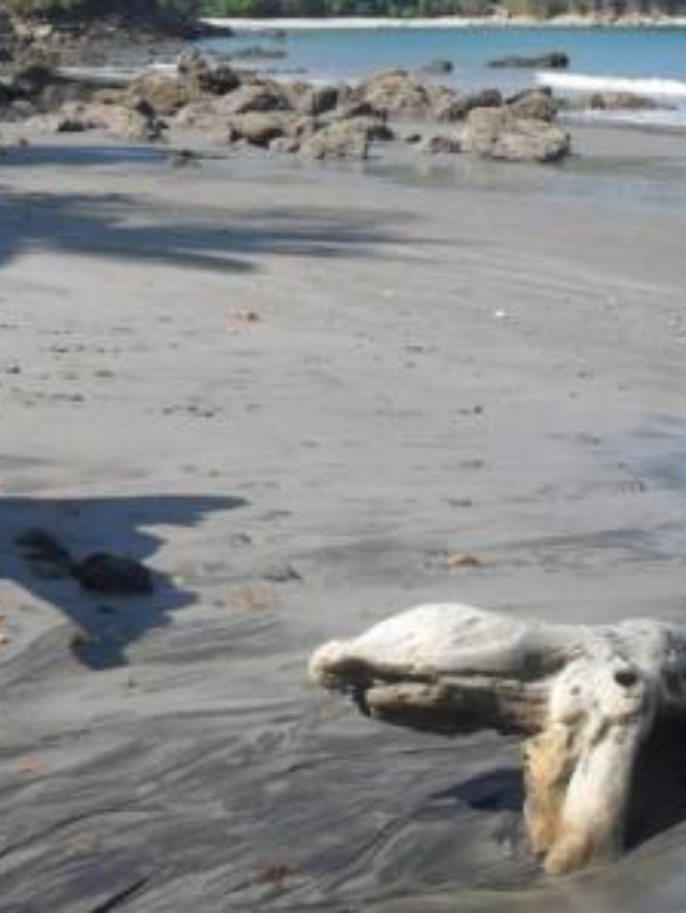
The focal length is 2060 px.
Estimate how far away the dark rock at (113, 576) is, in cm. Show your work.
Endpoints: (71, 571), (154, 576)
True size ~ 25.0 cm
Size in the image = sqrt((154 - 71)**2 + (576 - 571)**2) = 83 px
Depth = focal length * true size / size in the image = 2060 * 25.0 / 83 = 620.5 cm
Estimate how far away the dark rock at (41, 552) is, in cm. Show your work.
Endpoints: (15, 538), (74, 570)
True size ~ 21.0 cm
Size in the image = sqrt((74 - 15)**2 + (570 - 538)**2) = 67 px
Depth = focal length * true size / size in the image = 2060 * 21.0 / 67 = 645.7 cm
